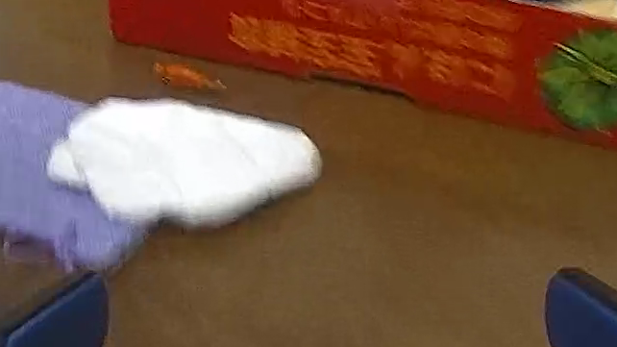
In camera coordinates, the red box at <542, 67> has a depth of 338 millimetres.
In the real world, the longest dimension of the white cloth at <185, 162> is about 117 millimetres.
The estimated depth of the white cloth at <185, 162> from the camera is 287 millimetres.
